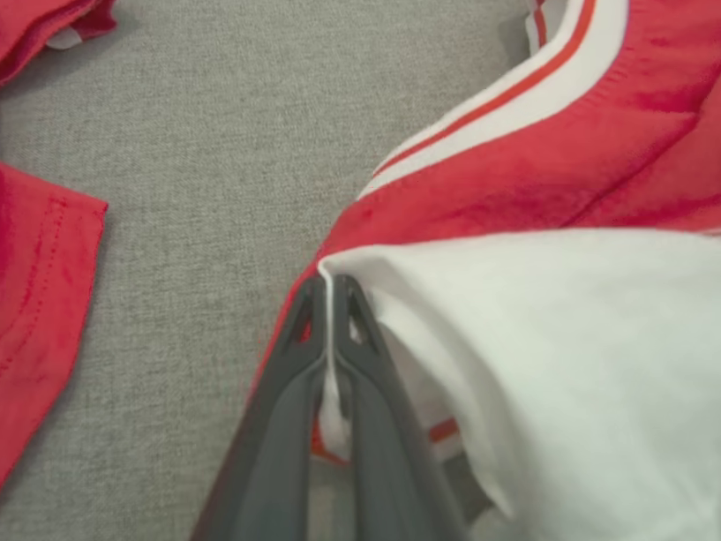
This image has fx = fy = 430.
> Taking depth into account, what's the distance between the point at (74, 533) and the point at (606, 92)? Reply in plain English.
It's about 6.8in.
> Which is the more faraway one, the point at (110, 40) or the point at (26, 446)? Reply in plain English.
The point at (110, 40) is further away.
> What's the camera's distance to the point at (206, 432)? Reply in plain English.
That's 4.1in.
> the point at (74, 533) vs the point at (123, 270), which is further away
Reply in plain English.
the point at (123, 270)
